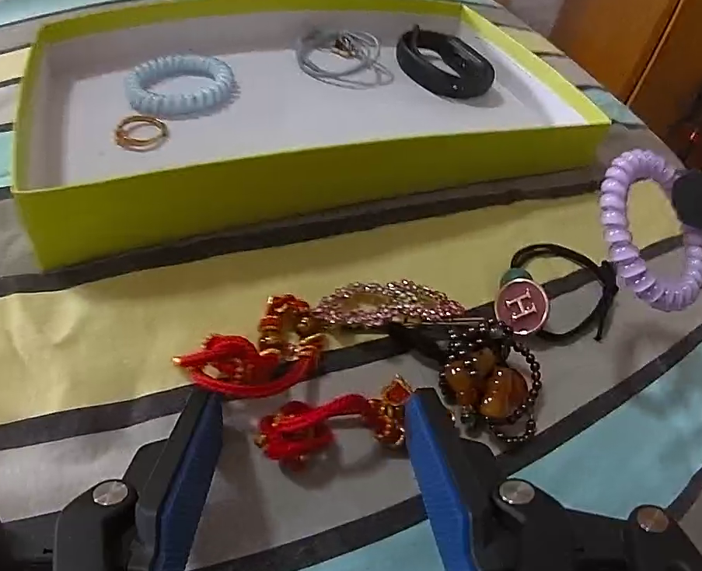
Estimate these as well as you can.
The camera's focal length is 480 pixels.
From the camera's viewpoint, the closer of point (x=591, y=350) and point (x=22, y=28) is point (x=591, y=350).
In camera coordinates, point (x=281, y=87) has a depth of 22.8 centimeters.
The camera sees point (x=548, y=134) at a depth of 20.3 centimeters.
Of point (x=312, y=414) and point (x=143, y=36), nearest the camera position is point (x=312, y=414).
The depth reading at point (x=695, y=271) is 13.0 centimeters.
